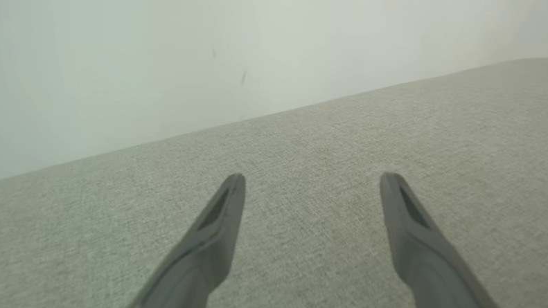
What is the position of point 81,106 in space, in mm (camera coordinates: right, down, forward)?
(-218, -53, 404)

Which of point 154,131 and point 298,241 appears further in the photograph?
point 154,131

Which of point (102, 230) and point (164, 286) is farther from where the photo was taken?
point (102, 230)

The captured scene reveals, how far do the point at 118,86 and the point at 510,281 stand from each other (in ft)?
1.40

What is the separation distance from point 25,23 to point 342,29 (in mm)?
389

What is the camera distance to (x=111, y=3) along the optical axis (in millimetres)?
381

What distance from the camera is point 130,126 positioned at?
0.43 meters

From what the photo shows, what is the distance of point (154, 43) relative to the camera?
16.25 inches

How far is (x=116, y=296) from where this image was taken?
213 millimetres

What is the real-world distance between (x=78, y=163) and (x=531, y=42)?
0.93m

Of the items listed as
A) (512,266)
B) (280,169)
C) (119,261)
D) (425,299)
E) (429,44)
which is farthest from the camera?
(429,44)

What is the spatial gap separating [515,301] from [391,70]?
1.567 feet

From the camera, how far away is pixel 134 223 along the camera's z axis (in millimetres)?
282

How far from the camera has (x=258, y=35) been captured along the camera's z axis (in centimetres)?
46.1

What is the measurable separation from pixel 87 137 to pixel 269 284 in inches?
12.56

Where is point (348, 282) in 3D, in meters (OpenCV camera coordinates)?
(0.047, 0.081, 0.200)

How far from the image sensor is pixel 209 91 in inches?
18.16

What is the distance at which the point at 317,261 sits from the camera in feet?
0.72

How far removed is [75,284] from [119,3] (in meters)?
0.30

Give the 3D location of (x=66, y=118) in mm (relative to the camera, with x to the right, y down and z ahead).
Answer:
(-234, -40, 402)

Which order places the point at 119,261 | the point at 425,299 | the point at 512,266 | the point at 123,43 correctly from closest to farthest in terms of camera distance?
the point at 425,299 → the point at 512,266 → the point at 119,261 → the point at 123,43

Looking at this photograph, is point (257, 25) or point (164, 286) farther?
point (257, 25)

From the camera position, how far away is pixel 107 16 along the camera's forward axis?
38.4cm
